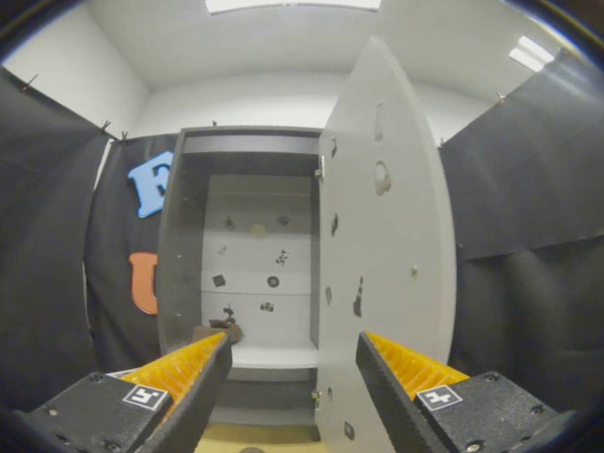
The distance separating pixel <304, 387> and the open shoe cabinet @ <254, 267> is roughly 19.0 in.
Taking pixel <349, 210> as the reference, pixel <461, 141> is farther away by 26.6 in.
Measured in 3D, the distance from pixel <349, 210> to pixel <461, 141> is 44.4 in.
In camera coordinates, the open shoe cabinet @ <254, 267> has a depth of 31.1 in.
